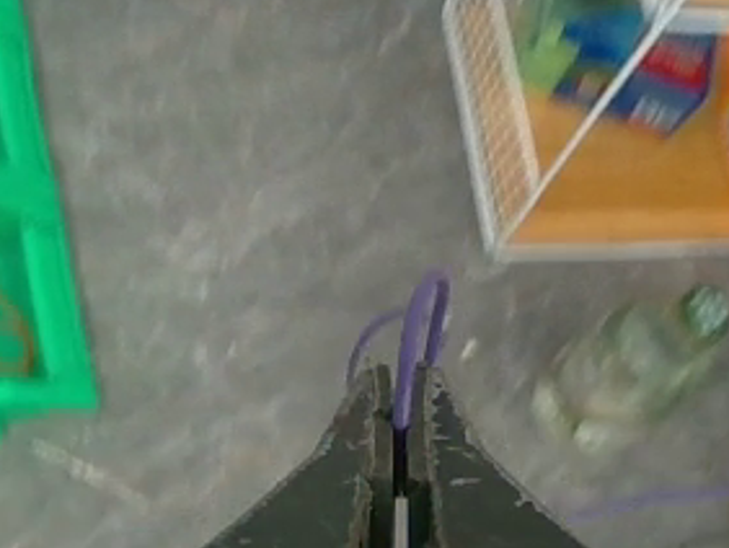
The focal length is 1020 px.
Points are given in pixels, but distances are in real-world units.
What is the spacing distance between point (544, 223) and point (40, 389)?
329 millimetres

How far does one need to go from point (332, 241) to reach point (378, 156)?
7.1 centimetres

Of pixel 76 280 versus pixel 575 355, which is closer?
pixel 575 355

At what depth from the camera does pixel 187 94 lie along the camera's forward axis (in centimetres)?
65.4

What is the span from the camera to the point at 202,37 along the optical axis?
2.211ft

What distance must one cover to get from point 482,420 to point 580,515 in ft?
0.263

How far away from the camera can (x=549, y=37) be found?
642mm

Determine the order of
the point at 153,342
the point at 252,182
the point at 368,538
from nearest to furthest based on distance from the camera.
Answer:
the point at 368,538 < the point at 153,342 < the point at 252,182

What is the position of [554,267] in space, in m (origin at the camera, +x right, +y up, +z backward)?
(0.125, 0.004, -0.658)

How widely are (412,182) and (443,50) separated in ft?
0.365

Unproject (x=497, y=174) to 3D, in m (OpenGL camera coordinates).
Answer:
(0.088, 0.065, -0.660)

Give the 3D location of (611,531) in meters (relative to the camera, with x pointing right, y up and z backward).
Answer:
(0.146, -0.152, -0.593)

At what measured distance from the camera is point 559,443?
60.9 cm

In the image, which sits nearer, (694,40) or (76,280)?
(76,280)

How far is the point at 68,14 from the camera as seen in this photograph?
66.1 cm

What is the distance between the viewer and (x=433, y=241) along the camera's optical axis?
0.647m

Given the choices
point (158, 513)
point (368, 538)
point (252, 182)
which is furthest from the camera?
point (252, 182)

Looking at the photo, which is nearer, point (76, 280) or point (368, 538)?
point (368, 538)

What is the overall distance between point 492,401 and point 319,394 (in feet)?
0.346

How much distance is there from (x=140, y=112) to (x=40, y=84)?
6.3 centimetres

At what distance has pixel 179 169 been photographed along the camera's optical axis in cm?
63.2

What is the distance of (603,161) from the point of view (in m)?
0.686

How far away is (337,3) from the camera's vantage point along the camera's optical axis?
2.322 feet
